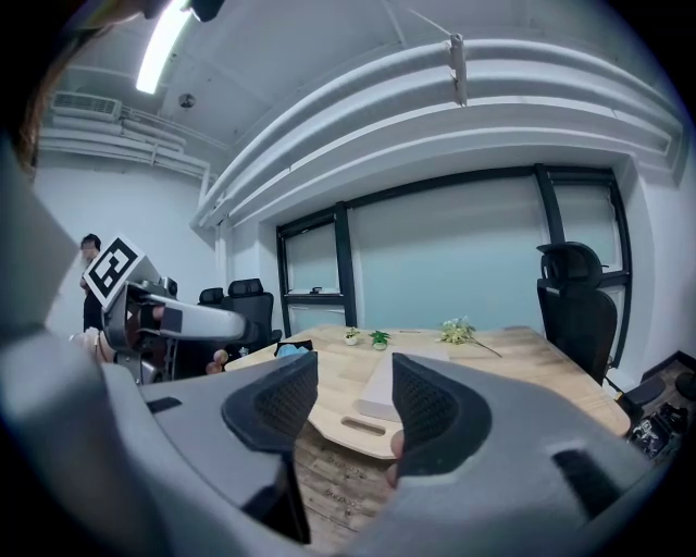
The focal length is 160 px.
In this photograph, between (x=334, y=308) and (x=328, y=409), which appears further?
(x=334, y=308)

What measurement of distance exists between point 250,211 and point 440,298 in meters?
2.219

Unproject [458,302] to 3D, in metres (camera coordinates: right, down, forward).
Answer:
(0.803, 0.217, 1.070)

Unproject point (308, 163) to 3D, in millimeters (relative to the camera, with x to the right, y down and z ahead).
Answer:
(-323, -867, 1132)

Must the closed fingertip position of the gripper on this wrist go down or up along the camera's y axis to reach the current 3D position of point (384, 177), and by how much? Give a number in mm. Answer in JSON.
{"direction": "up", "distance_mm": 739}

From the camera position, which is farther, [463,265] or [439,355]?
[463,265]

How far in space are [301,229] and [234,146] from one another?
186.3cm

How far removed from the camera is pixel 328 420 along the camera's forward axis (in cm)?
33.6

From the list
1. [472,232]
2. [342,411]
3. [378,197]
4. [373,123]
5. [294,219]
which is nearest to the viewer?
[342,411]

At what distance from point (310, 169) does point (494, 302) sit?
1.744 meters

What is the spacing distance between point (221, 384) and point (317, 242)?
5.518ft

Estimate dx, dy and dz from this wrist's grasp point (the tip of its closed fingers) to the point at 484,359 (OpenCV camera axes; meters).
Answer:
(0.515, 0.271, 0.365)

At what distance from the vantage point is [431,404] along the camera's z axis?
0.066 m

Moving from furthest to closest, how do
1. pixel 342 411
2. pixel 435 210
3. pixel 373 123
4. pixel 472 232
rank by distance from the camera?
pixel 435 210, pixel 472 232, pixel 373 123, pixel 342 411

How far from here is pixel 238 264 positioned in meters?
1.928

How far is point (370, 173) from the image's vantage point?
1.010m

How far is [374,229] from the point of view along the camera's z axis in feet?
4.529

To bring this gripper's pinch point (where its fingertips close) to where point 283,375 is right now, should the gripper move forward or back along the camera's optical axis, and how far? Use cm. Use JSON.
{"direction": "back", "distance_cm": 3.0}

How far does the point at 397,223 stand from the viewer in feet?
4.199

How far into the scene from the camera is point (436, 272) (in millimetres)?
1146

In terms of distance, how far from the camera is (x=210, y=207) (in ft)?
4.585

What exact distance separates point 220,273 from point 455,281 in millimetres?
2540

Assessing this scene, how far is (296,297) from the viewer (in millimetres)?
1770

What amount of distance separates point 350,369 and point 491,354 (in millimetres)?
567

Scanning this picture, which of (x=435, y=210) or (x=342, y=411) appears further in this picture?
(x=435, y=210)

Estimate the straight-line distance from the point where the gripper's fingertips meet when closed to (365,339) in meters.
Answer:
0.824

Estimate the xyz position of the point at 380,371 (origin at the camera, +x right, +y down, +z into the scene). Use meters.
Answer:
(0.095, 0.304, 0.461)
